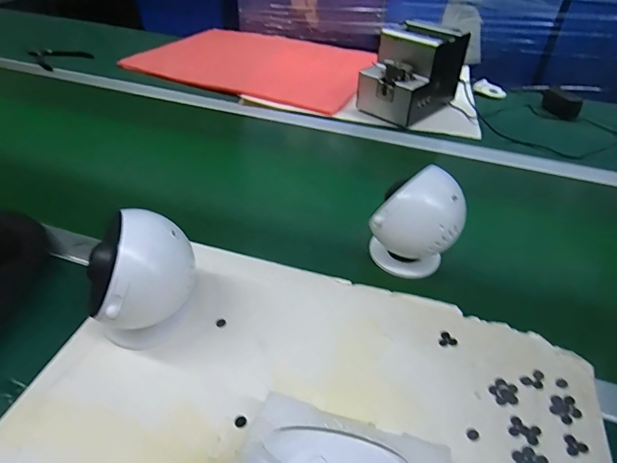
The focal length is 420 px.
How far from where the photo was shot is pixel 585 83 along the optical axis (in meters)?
1.06

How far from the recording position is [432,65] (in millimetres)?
770

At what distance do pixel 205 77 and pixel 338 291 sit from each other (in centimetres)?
76.7

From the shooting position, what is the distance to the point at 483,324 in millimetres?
446

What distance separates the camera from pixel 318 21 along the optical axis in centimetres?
115.4

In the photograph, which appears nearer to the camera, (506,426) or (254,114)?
(506,426)

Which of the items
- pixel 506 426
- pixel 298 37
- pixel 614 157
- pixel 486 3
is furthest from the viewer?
pixel 298 37

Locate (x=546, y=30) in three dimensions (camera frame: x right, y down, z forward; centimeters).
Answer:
(56.5, -47.9, 100.2)

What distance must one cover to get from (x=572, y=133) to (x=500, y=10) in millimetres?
376

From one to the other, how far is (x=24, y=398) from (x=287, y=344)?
23.8 cm

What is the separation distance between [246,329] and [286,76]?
2.404 ft

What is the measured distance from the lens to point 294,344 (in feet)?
1.42

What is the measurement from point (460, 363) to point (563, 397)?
93 mm

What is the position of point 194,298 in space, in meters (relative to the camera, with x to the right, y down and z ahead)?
(-0.122, 0.071, 0.450)

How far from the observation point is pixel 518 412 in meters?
0.38

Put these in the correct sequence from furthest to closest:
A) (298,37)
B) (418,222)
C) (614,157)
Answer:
1. (298,37)
2. (614,157)
3. (418,222)

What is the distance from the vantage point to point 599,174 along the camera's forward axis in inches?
28.00

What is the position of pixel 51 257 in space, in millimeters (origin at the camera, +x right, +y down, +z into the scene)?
(-296, 30, 485)

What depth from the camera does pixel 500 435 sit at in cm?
36.3

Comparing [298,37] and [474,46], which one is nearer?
[474,46]

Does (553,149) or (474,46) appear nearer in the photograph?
(553,149)

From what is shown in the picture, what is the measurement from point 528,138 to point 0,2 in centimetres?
195.8

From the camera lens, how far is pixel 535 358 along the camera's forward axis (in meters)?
0.42
